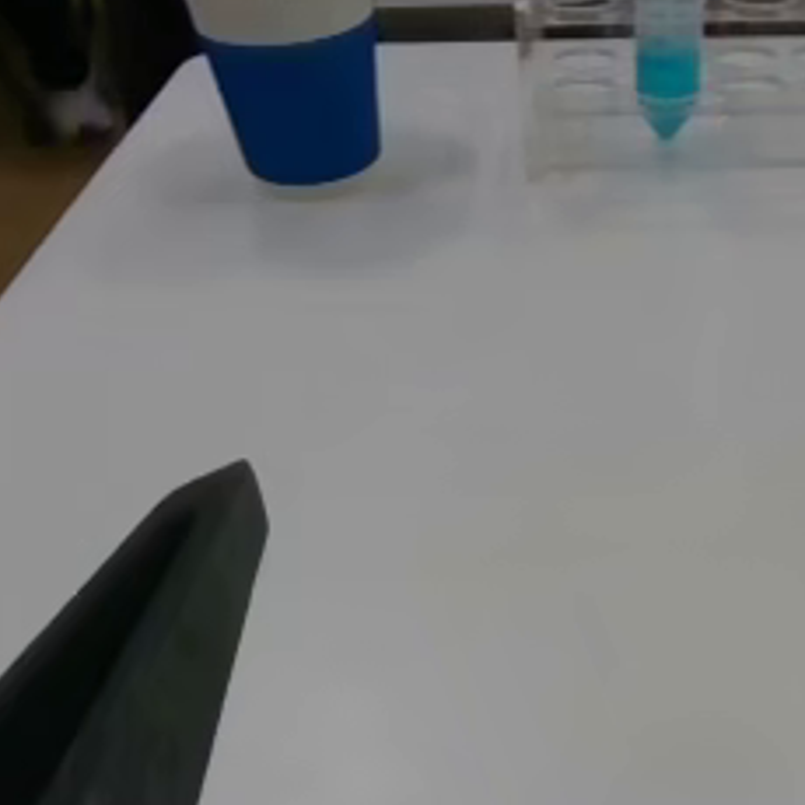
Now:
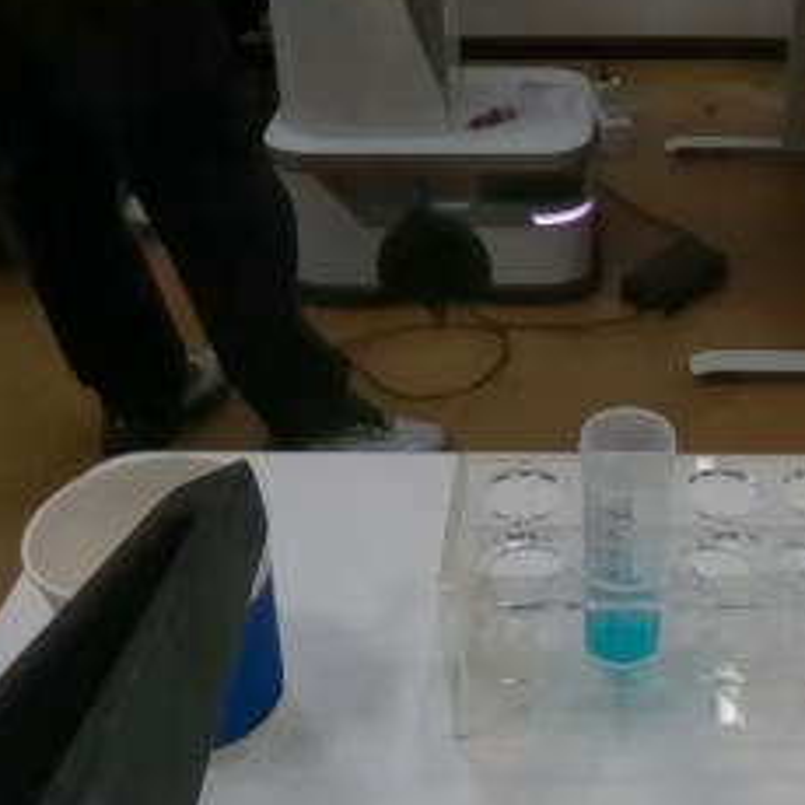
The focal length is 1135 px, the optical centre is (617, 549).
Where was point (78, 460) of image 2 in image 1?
hidden
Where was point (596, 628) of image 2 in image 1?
[645, 69]
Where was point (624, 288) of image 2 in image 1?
hidden
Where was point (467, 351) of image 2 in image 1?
hidden
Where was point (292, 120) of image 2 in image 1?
out of view
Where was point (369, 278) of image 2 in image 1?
hidden
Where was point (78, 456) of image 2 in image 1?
hidden
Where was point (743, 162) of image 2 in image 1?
hidden
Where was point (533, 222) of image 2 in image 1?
hidden
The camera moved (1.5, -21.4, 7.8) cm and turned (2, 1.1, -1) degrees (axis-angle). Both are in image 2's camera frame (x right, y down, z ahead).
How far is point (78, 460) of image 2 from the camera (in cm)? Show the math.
In image 1: hidden, so can't triangulate
Depth by eye ≈ 171.5 cm
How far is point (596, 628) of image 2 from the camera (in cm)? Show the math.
In image 1: (645, 69)
Lens distortion: small
With the camera's turn undone = (645, 69) rotated by (-2, -1.1, 1) degrees = (631, 116)
Shift in y = 116 − 628 = -512 px
Pixels from centre = 116 − 549 = -433 px
Depth = (focal length × move down − pixels from centre × move ahead) ÷ shift = (1135 × (-21.4) − (-433) × 7.8) ÷ (-512) = (-24289 − (-3377.4)) ÷ (-512) = -20911.6 ÷ (-512) = 40.8 cm
